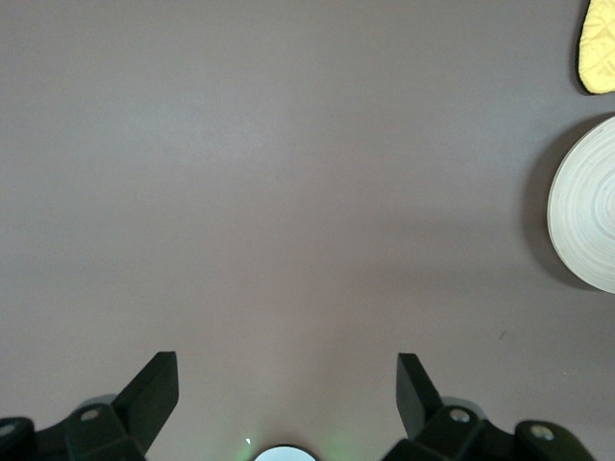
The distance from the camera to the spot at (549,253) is 0.636 m.
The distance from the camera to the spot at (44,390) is 0.713 m.
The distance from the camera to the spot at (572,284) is 0.644 m.
